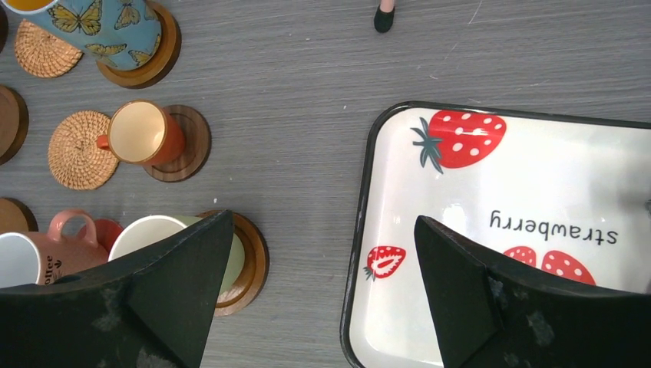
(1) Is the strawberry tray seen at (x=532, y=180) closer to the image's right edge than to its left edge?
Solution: Yes.
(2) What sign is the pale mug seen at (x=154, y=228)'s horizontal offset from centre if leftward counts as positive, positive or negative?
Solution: Positive.
